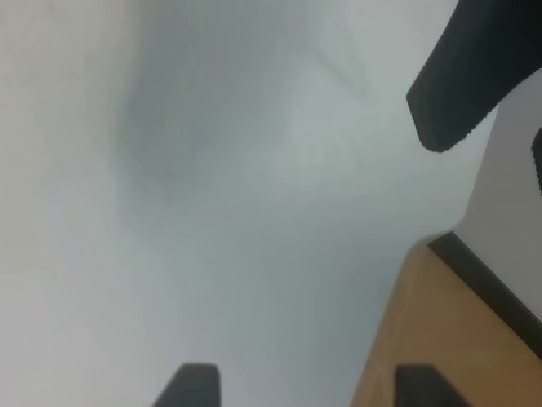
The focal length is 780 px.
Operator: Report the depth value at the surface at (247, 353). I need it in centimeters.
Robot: 27.9
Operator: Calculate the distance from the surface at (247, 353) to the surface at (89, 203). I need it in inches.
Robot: 3.0
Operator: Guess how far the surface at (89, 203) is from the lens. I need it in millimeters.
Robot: 262
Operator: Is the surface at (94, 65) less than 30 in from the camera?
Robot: yes
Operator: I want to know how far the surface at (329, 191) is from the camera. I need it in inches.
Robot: 13.5
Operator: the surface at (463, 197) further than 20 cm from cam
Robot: yes
